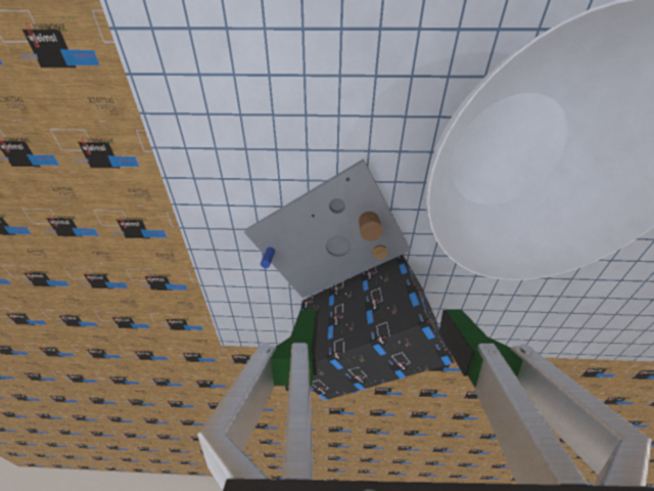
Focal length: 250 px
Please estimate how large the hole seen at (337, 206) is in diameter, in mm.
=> 23 mm
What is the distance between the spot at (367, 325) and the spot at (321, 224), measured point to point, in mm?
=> 153 mm
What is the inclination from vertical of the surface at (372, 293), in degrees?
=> 0 degrees
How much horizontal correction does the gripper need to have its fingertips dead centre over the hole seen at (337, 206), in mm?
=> 37 mm
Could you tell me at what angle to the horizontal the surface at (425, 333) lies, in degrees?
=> 0 degrees
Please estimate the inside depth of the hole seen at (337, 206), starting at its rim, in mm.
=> 13 mm
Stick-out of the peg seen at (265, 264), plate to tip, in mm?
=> 36 mm
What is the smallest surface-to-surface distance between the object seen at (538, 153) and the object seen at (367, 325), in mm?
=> 61 mm
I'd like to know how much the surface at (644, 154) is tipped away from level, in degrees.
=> 59 degrees
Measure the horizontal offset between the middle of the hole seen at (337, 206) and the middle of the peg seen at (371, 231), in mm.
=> 51 mm
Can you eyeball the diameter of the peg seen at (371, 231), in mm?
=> 30 mm
